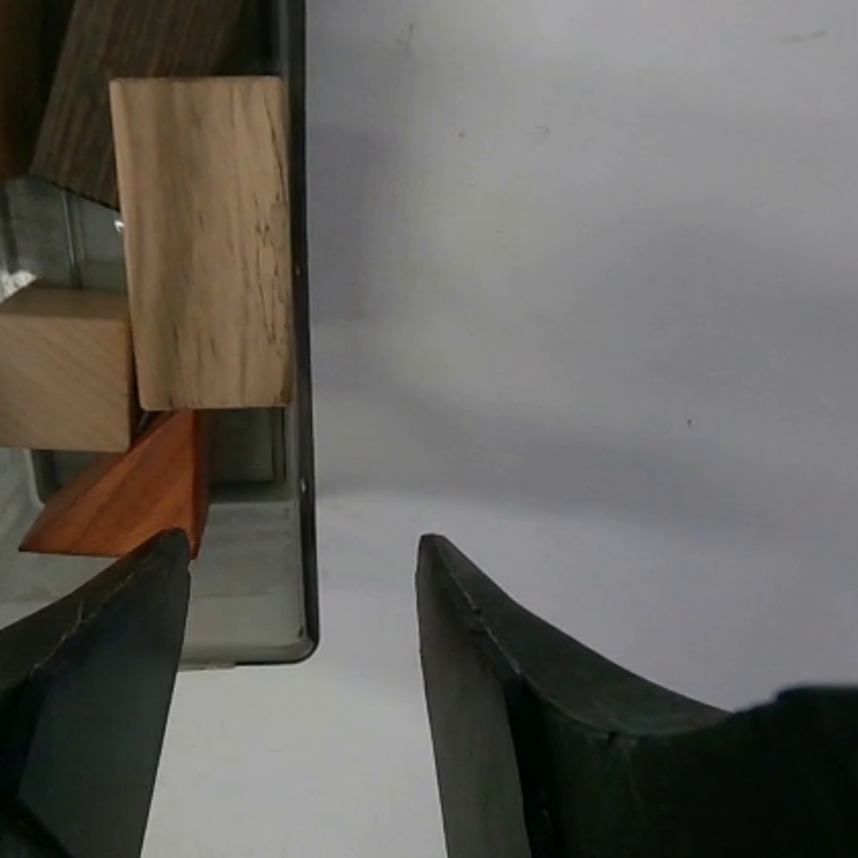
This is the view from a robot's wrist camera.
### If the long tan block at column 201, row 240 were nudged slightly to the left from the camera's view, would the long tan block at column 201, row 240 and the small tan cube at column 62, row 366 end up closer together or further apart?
Closer together.

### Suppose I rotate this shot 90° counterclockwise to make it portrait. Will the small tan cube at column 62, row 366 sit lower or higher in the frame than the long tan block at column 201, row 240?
Lower.

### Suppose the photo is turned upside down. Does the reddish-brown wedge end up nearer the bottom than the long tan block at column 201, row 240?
No.

